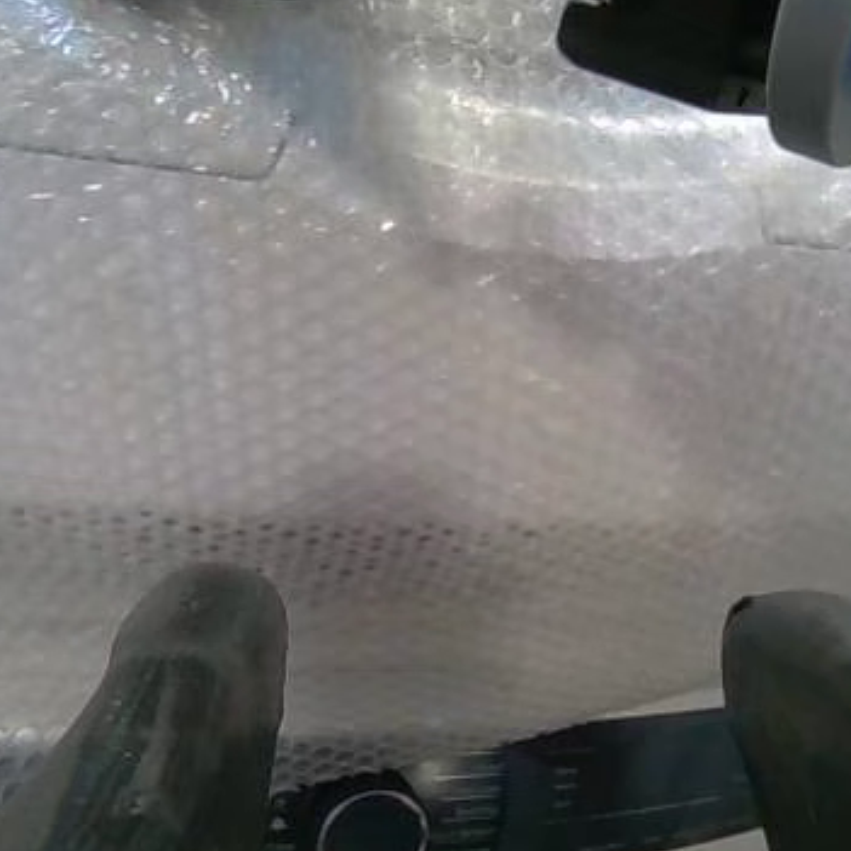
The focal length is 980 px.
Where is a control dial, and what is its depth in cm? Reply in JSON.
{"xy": [372, 840], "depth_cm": 41.9}
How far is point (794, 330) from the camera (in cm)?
30.3
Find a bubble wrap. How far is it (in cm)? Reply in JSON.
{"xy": [408, 318], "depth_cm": 26.3}
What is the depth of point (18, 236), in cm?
23.0
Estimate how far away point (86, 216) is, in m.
0.23
